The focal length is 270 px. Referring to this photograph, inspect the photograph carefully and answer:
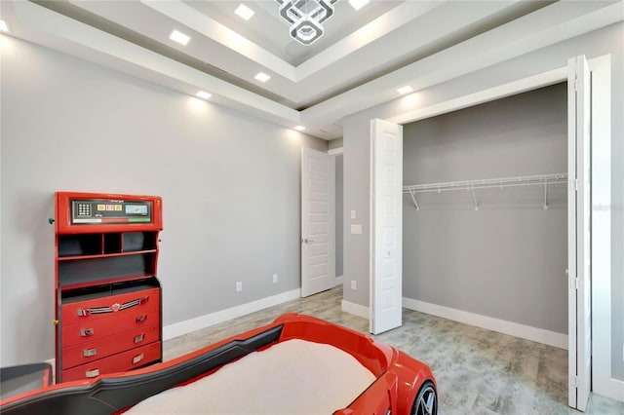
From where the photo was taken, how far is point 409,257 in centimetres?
386

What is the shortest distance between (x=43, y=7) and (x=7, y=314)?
2.41m

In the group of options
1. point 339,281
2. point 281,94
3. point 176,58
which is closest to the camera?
point 176,58

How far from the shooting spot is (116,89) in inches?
104

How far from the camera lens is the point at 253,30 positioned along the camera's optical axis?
100.0 inches

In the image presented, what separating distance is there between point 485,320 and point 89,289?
400 centimetres

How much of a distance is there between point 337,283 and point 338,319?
1.79 meters

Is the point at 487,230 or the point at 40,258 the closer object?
the point at 40,258

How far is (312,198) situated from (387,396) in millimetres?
3518

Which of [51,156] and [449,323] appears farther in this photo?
[449,323]

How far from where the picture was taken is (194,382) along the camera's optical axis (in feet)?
4.31

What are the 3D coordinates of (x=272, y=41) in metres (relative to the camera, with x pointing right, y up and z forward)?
(-0.40, 1.67, 2.70)

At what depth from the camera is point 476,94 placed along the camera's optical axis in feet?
8.66

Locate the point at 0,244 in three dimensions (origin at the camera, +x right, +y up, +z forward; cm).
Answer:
(-242, -28, 209)

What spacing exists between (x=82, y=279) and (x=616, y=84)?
4.48 metres

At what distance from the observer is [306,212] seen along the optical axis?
439 centimetres

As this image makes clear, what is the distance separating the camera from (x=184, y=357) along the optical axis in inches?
54.2

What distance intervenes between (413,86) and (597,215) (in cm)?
197

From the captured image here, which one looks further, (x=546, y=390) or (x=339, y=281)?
(x=339, y=281)

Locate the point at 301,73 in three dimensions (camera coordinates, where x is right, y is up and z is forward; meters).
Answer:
(-0.11, 1.49, 2.99)

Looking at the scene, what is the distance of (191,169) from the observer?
10.4 ft

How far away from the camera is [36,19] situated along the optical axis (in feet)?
6.71

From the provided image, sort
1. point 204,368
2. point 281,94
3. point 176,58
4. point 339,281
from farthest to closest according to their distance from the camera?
1. point 339,281
2. point 281,94
3. point 176,58
4. point 204,368
